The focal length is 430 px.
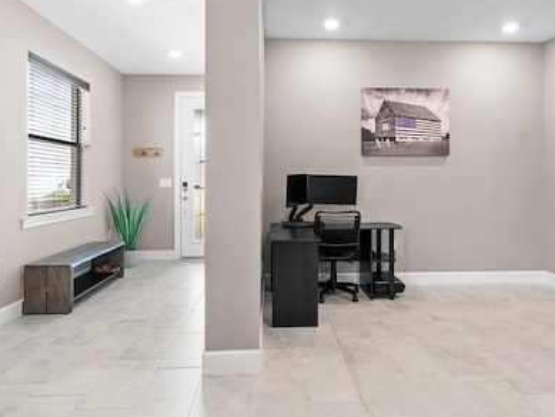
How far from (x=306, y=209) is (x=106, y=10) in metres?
2.62

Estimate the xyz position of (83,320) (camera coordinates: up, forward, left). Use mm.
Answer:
(-921, 3664, 1599)

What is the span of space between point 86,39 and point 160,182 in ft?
7.32

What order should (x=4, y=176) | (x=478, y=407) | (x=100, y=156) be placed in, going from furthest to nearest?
(x=100, y=156)
(x=4, y=176)
(x=478, y=407)

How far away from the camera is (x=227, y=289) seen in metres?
2.63

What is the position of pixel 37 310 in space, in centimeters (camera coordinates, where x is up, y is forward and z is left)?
(-87, 382, 206)

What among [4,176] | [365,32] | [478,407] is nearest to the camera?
[478,407]

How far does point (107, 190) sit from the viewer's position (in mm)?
5837

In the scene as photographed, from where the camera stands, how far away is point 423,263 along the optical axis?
15.7 feet

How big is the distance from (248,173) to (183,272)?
10.9ft

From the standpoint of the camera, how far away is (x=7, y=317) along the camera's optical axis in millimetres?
3629

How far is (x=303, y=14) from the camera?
4.02 metres

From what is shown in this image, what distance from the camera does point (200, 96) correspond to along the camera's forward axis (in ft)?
20.9

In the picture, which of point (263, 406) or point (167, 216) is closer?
point (263, 406)

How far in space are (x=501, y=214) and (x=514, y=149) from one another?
0.76 m

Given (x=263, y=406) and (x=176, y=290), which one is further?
(x=176, y=290)

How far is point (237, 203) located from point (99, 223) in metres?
3.60

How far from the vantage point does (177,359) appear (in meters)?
2.86

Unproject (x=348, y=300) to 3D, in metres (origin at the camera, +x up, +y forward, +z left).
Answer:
(-0.90, 4.26, -0.71)

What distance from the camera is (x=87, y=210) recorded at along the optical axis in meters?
5.17

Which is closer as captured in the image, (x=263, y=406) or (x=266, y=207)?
(x=263, y=406)

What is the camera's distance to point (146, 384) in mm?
2496

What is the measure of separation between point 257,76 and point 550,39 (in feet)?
12.8
